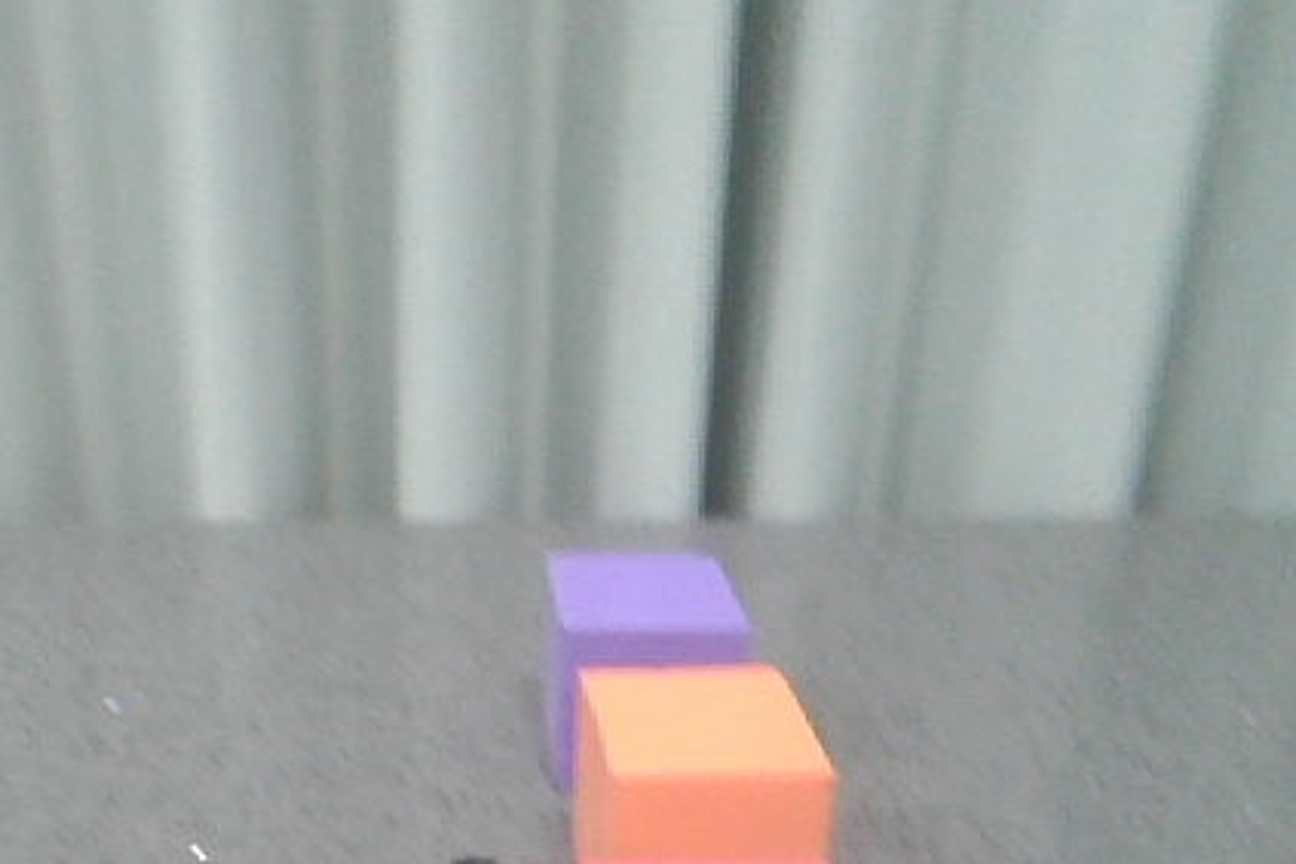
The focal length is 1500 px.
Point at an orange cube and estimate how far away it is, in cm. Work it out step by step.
Position in the image: (703, 764)
Opposite edges: (577, 762), (831, 762)
Apparent size = 831 - 577 = 254 px
Physical size: about 7.2 cm
Distance from the camera = focal length * physical size / apparent size = 1500 * 7.2 / 254 = 42.5 cm
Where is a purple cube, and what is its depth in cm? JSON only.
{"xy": [620, 608], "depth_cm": 48.4}
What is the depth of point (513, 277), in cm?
68.1
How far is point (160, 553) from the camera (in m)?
0.67
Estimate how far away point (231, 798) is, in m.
0.49
